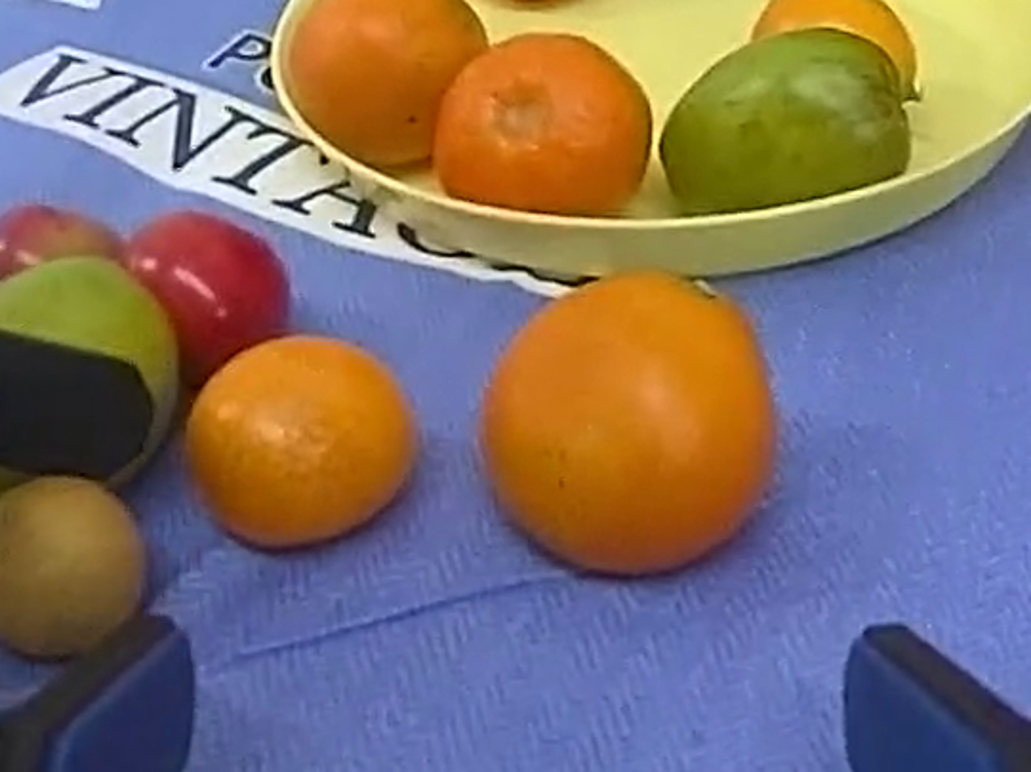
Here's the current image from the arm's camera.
If the arms must not cross, with one working from the image's left and the other from its right, which object goes to the left arm, the green fruit at pixel (799, 111) or the tangerine at pixel (629, 405)?
the tangerine
To wedge a folded napkin into the gap between the green fruit at pixel (799, 111) and the tangerine at pixel (629, 405), which side of the green fruit at pixel (799, 111) should it go against, from the camera's view: right or left?
left
